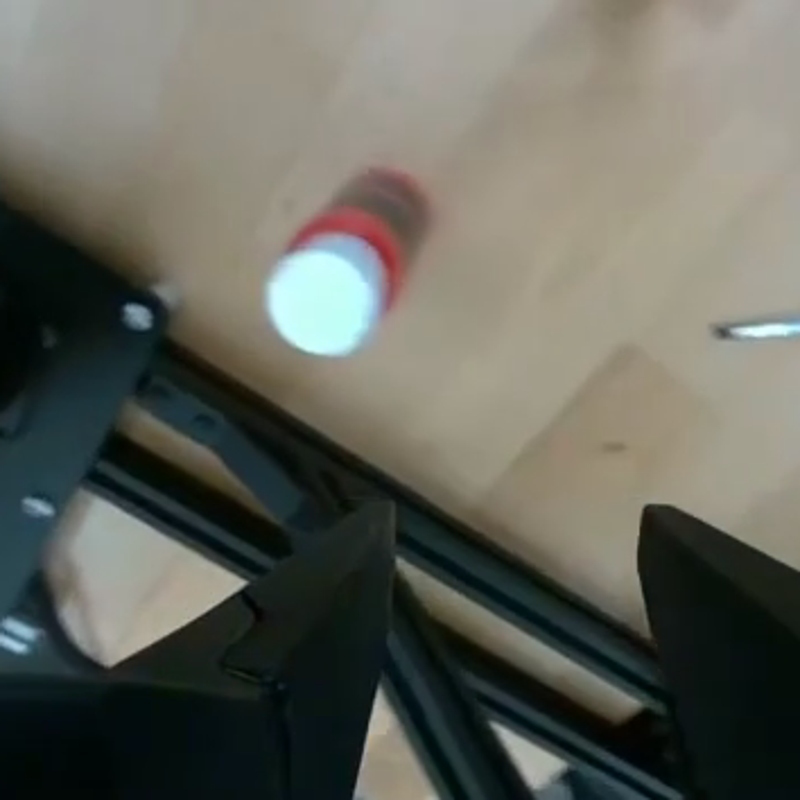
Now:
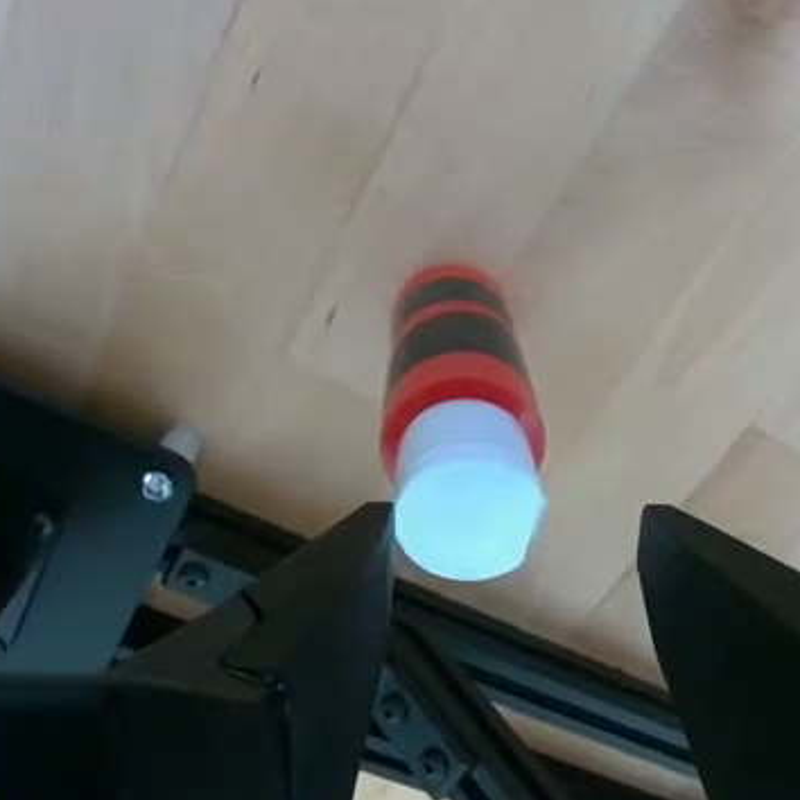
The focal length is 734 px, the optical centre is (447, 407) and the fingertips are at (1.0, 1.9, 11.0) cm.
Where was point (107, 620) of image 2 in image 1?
[88, 425]
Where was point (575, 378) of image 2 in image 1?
[476, 282]
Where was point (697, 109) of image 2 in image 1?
[587, 63]
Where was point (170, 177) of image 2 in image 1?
[170, 65]
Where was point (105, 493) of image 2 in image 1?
[96, 316]
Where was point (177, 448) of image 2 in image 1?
[160, 294]
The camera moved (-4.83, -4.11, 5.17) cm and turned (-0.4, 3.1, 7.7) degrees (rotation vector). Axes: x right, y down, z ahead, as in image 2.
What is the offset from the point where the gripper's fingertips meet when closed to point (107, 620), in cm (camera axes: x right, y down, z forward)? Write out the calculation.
Same point in image 1: (88, 425)
Lens distortion: small
With the camera's turn undone = (88, 425) rotated by (0.4, -3.1, -7.7) degrees = (43, 472)
Shift in y = 472 - 620 = -148 px
Pixels from centre = 472 - 407 = 65 px
Depth = (focal length × move down - pixels from centre × move ahead) / shift = (734 × (-4.11) - 65 × 5.17) / (-148) = (-3016.74 - 336.05) / (-148) = -3352.79 / (-148) = 22.7 cm
Right of the camera = (x - centre x) × depth / focal length = (107 - 447) × 22.7 / 734 = -10.5 cm
Down from the camera = (y - centre y) × depth / focal length = (620 - 407) × 22.7 / 734 = 6.6 cm
From the fingertips = (right, down, depth) - fingertips = (-10.5, 6.6, 22.7) - (1.0, 1.9, 11.0) = (-11.5, 4.7, 11.7) cm
Would the fingertips close on that exact spot? no
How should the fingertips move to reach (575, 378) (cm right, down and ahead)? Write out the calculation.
Same point in image 1: (476, 282)
Lens distortion: small
With the camera's turn undone = (476, 282) rotated by (0.4, -3.1, -7.7) degrees = (419, 277)
Shift in x = 419 - 575 = -156 px
Pixels from centre = 419 - 447 = -28 px
Depth = (focal length × move right - pixels from centre × move ahead) / shift = (734 × (-4.83) - (-28) × 5.17) / (-156) = (-3545.22 - (-144.76)) / (-156) = -3400.46 / (-156) = 21.8 cm
Right of the camera = (x - centre x) × depth / focal length = (575 - 447) × 21.8 / 734 = 3.8 cm
Down from the camera = (y - centre y) × depth / focal length = (378 - 407) × 21.8 / 734 = -0.9 cm
From the fingertips = (right, down, depth) - fingertips = (3.8, -0.9, 21.8) - (1.0, 1.9, 11.0) = (2.8, -2.8, 10.8) cm
Would the fingertips close on that exact spot? no
